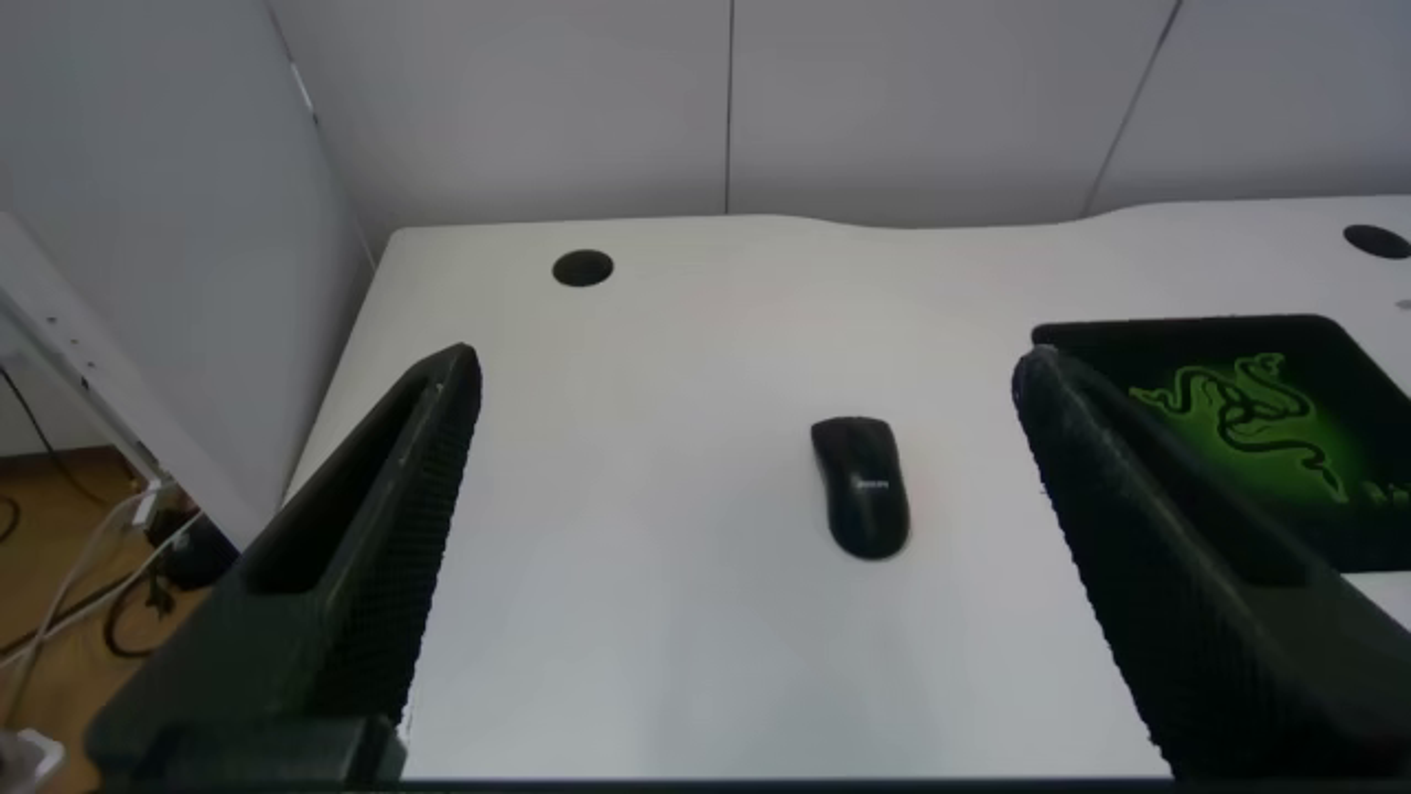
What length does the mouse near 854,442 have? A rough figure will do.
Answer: 10 centimeters
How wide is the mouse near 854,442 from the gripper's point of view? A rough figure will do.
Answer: 5 centimeters
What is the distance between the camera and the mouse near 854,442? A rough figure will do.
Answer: 50 centimeters
